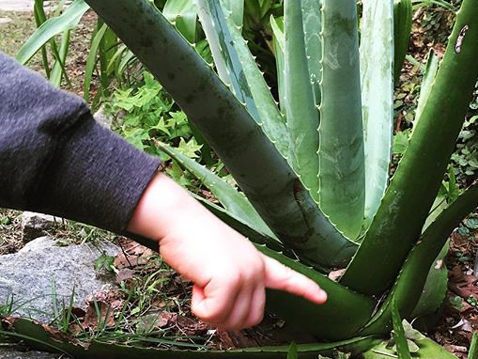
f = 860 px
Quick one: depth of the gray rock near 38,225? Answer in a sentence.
In this image, the depth of the gray rock near 38,225 is roughly 108.4 cm.
